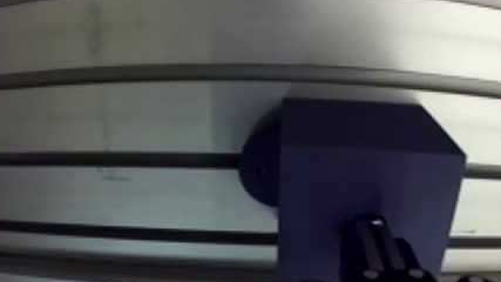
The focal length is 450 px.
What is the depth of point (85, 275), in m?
0.274
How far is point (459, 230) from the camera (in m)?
0.269
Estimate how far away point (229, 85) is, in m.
0.226
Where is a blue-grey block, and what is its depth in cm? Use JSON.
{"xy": [371, 159], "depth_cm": 17.1}
